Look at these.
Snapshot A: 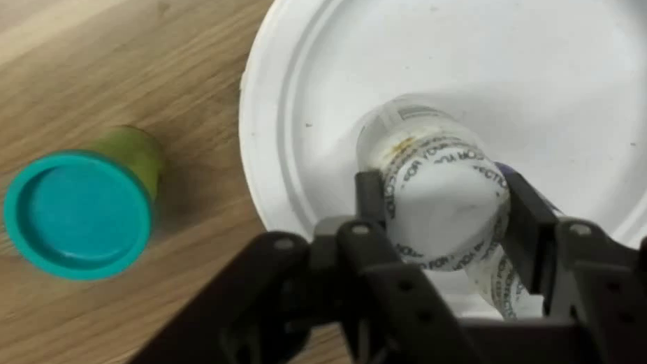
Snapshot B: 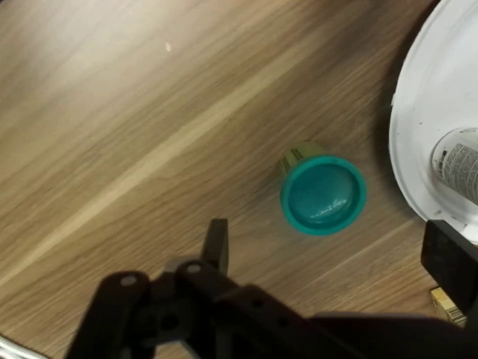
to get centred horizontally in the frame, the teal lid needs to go left.
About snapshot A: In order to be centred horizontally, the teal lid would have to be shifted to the right.
